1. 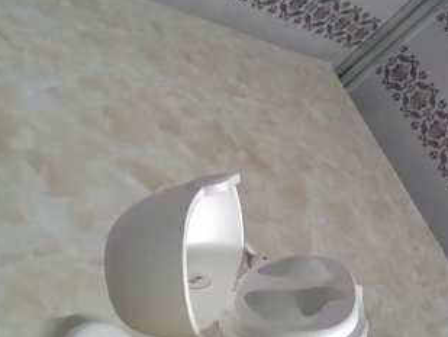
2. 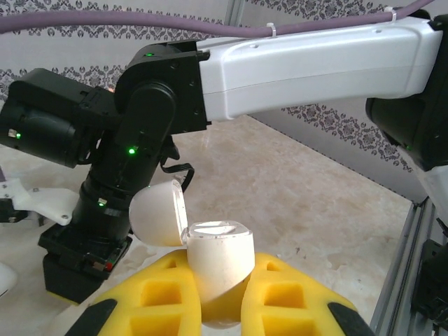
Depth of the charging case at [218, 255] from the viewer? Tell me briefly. About 7.5 cm from the camera.
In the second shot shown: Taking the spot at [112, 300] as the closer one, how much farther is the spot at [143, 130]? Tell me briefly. Roughly 13.8 cm.
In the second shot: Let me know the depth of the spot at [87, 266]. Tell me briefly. Depth: 24.8 cm.
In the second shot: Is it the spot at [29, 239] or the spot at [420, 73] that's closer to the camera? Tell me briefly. The spot at [420, 73], it seems.
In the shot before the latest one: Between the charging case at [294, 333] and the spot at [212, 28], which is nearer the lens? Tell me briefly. The charging case at [294, 333], I think.
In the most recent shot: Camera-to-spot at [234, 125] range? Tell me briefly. Looks like 79.8 cm.
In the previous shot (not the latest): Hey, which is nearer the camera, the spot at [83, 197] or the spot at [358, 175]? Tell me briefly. The spot at [83, 197] is nearer.
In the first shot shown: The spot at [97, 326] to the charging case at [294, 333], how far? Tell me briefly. My estimate is 29.0 cm.
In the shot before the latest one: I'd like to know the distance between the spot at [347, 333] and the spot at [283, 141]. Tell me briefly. approx 60.5 cm
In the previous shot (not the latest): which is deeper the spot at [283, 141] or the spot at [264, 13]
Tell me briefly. The more distant is the spot at [264, 13].
